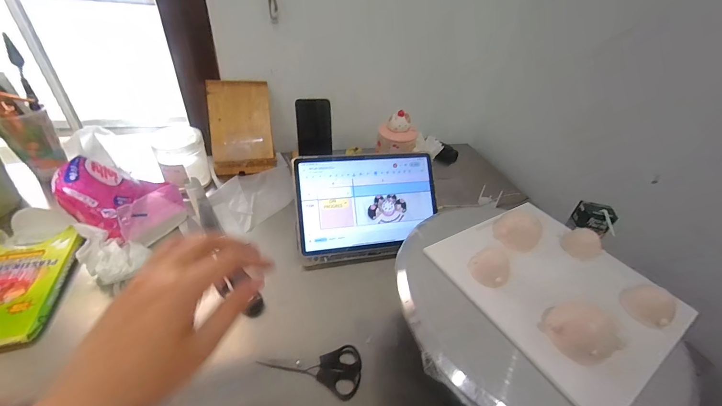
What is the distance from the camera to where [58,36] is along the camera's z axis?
5.124 feet

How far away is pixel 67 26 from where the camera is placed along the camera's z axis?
1558 millimetres

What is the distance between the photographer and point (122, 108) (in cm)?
193.5

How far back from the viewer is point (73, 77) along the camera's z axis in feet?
5.564

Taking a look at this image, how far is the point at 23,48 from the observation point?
4.890 feet

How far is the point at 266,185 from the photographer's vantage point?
63.4cm

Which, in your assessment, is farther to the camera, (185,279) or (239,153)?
(239,153)

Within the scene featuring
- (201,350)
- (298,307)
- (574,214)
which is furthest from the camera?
(574,214)

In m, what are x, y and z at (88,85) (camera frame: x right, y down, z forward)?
(-1.574, -0.679, 1.752)

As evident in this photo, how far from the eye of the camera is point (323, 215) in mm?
510

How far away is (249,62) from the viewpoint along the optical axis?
64.6 cm

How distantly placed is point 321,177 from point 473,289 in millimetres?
298

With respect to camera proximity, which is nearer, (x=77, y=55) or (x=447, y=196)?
(x=447, y=196)

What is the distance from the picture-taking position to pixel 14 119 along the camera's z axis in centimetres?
51.7

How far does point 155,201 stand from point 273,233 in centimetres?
20.0

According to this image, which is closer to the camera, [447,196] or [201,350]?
[201,350]

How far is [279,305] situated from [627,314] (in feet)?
1.393

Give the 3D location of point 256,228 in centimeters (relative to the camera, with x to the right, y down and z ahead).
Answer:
(-19.3, 4.6, 56.0)

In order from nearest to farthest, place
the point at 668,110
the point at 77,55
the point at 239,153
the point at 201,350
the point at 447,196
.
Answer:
the point at 201,350 < the point at 668,110 < the point at 239,153 < the point at 447,196 < the point at 77,55

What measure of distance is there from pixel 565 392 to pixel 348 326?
10.09 inches

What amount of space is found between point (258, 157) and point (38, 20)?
1.732 meters

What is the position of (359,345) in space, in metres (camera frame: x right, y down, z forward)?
(-0.002, 0.190, 0.404)

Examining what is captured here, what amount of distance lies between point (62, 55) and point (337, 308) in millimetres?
2153
